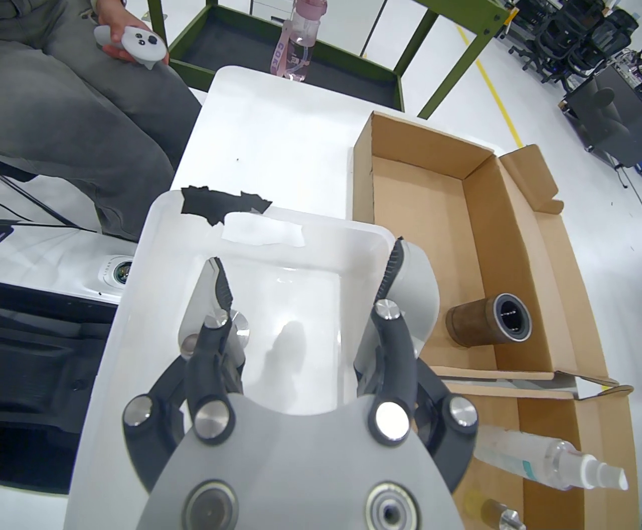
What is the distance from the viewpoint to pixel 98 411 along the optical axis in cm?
12.4

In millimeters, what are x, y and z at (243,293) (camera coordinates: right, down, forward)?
(-76, 43, 261)

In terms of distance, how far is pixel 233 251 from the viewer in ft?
0.856

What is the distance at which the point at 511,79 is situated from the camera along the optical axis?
8.000ft

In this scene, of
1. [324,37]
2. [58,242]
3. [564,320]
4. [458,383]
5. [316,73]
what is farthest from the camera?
[324,37]

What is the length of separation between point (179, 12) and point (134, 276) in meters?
2.076

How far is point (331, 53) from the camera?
0.752 meters

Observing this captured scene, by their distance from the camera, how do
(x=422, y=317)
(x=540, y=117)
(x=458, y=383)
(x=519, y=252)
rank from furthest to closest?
(x=540, y=117) > (x=519, y=252) > (x=458, y=383) > (x=422, y=317)

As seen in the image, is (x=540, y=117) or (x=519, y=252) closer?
(x=519, y=252)

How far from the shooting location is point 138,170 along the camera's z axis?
1.314ft

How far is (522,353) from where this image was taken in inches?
10.50

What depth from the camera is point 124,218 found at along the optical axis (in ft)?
1.481

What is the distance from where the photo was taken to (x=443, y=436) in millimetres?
62

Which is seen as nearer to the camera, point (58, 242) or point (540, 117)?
point (58, 242)

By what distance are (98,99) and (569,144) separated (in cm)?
356.1

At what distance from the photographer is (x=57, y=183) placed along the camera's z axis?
798 millimetres

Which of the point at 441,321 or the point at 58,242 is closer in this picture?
the point at 441,321

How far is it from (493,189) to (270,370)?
399mm

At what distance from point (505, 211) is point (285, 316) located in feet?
1.096

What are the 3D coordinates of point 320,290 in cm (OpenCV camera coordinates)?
(0.8, 4.2, 28.2)

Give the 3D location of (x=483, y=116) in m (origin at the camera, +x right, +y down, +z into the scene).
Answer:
(1.407, -1.135, 1.876)

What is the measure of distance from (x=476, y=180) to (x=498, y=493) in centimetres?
42.0

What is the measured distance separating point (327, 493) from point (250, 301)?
0.740ft
